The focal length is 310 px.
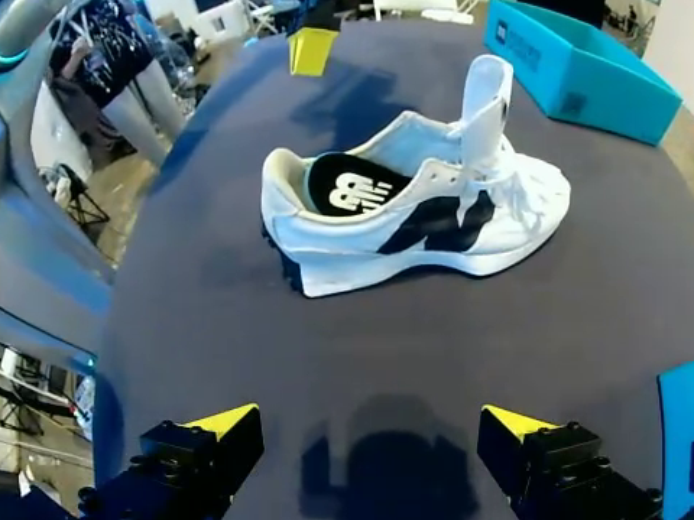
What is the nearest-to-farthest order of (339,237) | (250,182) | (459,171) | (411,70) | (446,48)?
(459,171), (339,237), (250,182), (411,70), (446,48)

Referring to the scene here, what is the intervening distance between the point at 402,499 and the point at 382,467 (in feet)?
0.103

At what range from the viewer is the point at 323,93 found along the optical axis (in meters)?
0.464

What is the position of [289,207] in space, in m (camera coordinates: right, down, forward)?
(-0.038, -0.035, 0.198)

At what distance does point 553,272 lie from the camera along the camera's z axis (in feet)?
0.817

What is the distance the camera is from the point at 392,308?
0.838ft

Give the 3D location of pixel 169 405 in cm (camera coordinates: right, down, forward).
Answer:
(-17.8, 13.4, 23.6)

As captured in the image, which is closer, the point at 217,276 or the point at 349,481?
the point at 349,481

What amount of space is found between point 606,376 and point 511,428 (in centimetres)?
22.4

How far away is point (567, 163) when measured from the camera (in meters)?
0.322

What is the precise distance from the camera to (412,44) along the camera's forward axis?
564 mm

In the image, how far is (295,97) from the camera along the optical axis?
0.470 meters

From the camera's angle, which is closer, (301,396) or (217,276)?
(301,396)

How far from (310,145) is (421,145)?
0.668ft

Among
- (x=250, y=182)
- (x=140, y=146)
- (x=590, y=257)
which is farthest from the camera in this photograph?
(x=140, y=146)

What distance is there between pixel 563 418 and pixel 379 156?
268 millimetres

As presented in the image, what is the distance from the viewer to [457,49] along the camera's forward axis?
21.10 inches

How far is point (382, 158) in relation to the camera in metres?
0.236

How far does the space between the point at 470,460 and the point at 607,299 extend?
213 mm

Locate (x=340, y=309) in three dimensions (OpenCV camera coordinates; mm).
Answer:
(-6, 43, 262)

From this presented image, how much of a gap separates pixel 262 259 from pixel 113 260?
1.765m

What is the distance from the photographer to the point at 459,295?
0.253m

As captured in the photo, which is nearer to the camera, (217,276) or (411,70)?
(217,276)
